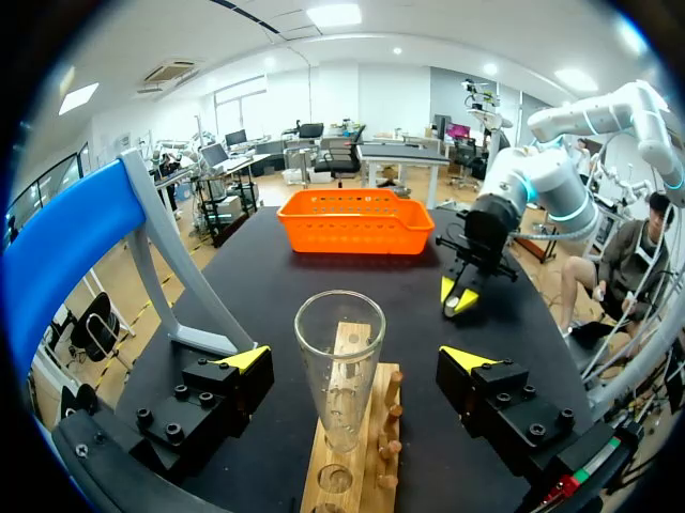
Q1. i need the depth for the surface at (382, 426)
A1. 182 mm or so.

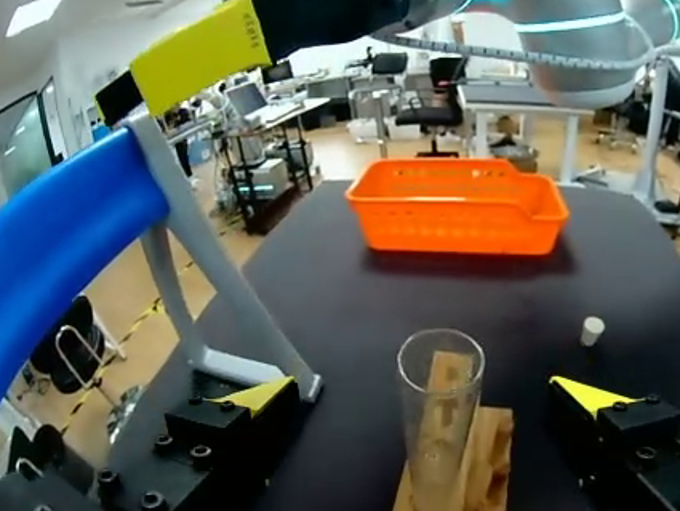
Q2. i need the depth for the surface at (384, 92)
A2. 2082 mm or so.

